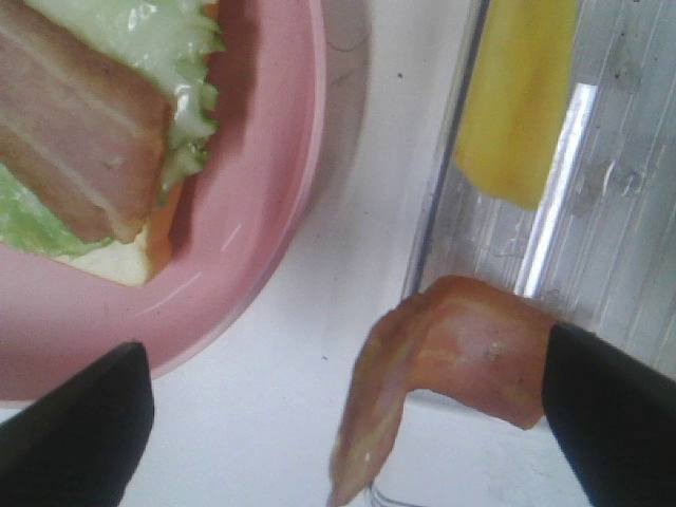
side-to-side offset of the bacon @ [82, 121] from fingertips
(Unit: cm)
6.9 cm left.
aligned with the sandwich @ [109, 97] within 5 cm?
No.
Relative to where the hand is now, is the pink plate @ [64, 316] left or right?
Left.
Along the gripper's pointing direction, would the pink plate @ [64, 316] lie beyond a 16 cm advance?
No.
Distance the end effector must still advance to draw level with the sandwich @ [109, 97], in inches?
About 1.8 in.
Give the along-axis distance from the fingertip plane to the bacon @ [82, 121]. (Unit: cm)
About 4.7 cm.
